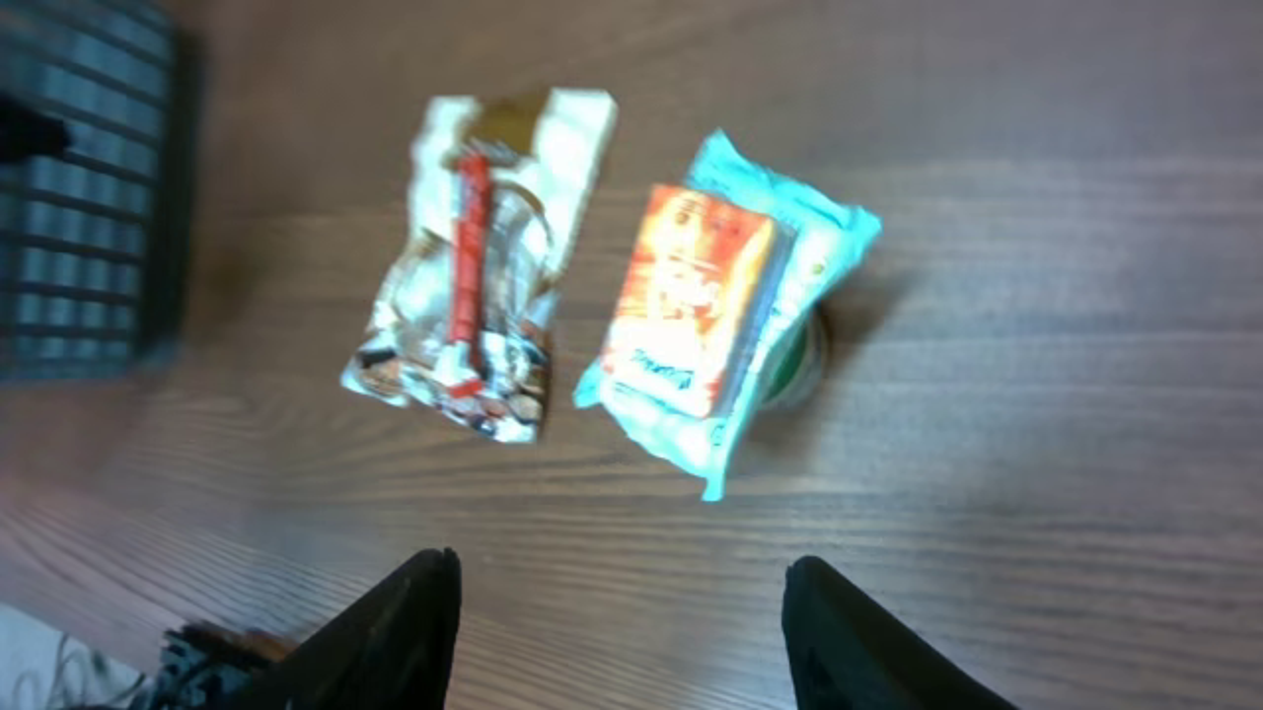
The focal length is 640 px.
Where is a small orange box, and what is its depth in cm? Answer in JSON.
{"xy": [703, 247], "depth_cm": 22.7}
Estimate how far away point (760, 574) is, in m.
0.339
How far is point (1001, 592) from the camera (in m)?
0.288
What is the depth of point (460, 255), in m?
0.397
